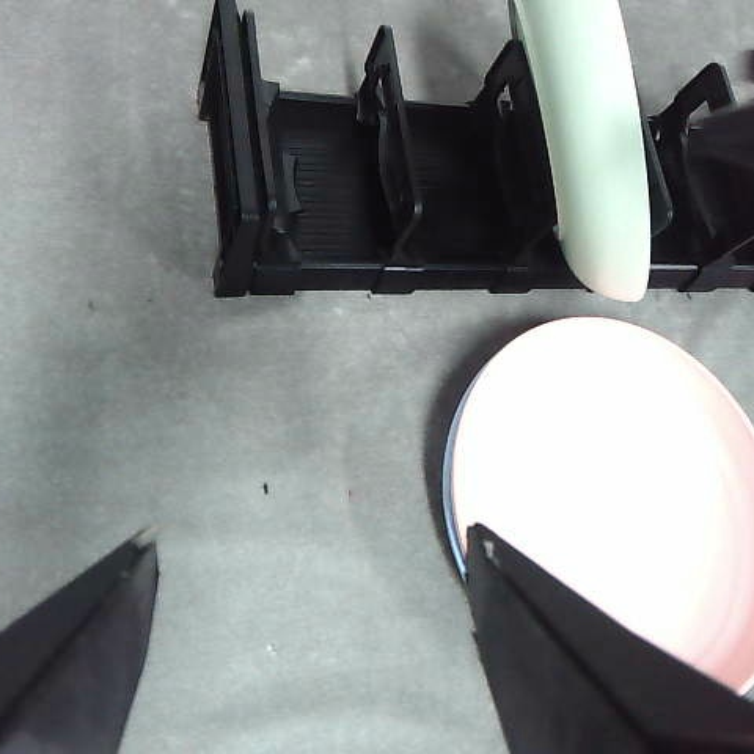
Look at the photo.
(1) Should someone behind the camera, looking the same way, grab the green plate at (592, 140) with their left or right hand if they want to reach across their body?
Solution: Left
(2) For a grab at the centre of this view, which way would the grab be too far relative to the pink plate at (624, 470), right or left?
Solution: Left
